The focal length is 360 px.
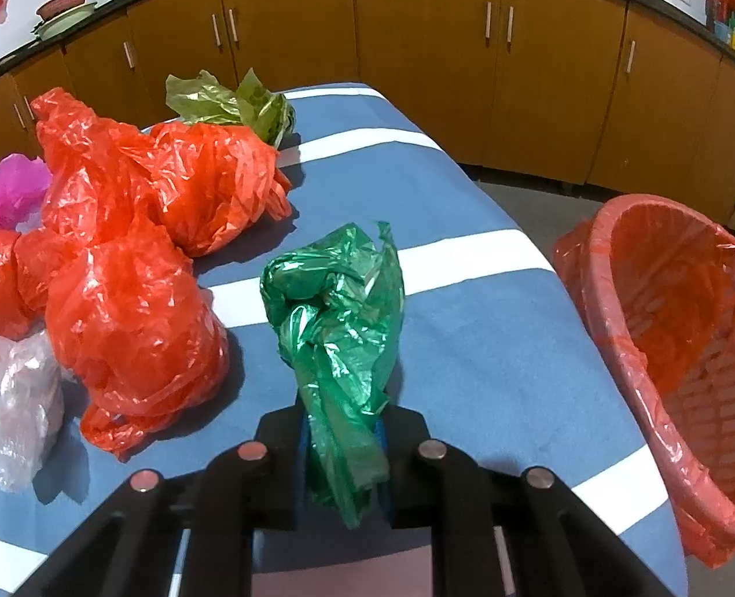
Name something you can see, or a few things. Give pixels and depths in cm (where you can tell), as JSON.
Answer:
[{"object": "crumpled green plastic bag", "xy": [338, 319], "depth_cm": 10.4}, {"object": "clear bag", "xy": [3, 394]}, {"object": "striped blue table", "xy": [489, 336], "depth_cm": 14.3}, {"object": "olive bag", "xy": [234, 104]}]

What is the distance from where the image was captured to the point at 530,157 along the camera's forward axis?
97.1 cm

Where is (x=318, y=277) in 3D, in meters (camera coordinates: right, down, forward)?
(-0.016, -0.007, 0.115)

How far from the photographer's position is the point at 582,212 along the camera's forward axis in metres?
0.996

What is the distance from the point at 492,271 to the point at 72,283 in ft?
0.566

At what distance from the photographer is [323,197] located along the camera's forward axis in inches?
8.14

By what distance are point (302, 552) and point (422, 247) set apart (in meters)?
0.144

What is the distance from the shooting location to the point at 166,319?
90 millimetres

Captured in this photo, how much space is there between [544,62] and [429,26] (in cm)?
32.7

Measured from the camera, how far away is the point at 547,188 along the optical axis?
1076 mm

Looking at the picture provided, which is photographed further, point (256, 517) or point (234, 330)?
point (234, 330)

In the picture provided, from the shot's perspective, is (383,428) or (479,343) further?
(479,343)

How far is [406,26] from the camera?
72.8 cm

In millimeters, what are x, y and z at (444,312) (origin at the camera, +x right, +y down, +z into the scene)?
(33, 6, 151)

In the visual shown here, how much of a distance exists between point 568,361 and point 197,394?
14.5 cm

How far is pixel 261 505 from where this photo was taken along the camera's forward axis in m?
0.063

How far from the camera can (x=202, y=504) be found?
0.185 ft

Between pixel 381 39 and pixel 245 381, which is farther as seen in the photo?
pixel 381 39
